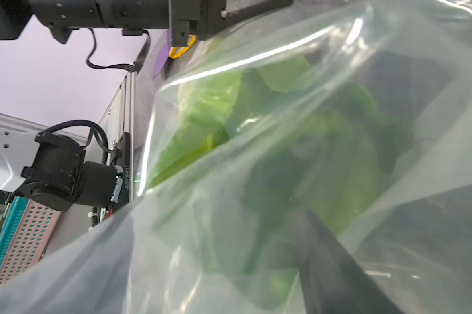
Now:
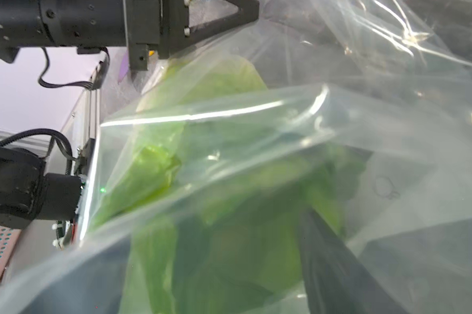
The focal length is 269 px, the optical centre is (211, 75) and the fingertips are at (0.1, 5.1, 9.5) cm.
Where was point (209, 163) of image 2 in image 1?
[249, 125]
